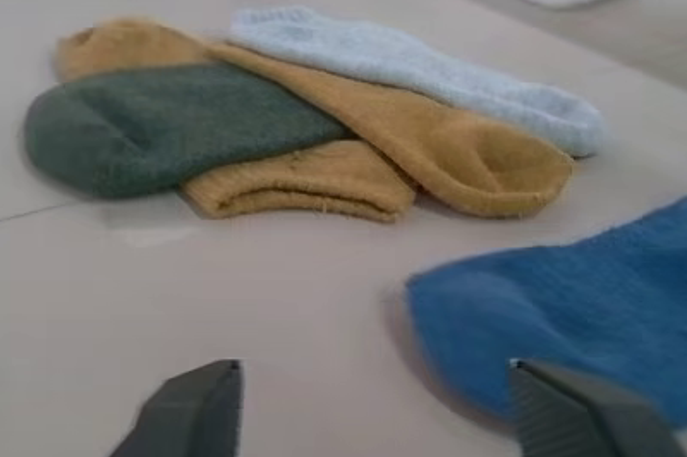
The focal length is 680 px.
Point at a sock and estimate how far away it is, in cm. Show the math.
Location: (359, 50)
Edge pixels: (238, 12), (602, 131)
Span in pixels = √((602 − 238)² + (131 − 12)²) = 383 px
Real span ≈ 18.1 cm
Depth = focal length × real span ÷ span in pixels = 680 × 18.1 ÷ 383 = 32.1 cm
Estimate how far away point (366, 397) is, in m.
0.181
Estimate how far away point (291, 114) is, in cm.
26.7
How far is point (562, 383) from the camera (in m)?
0.087
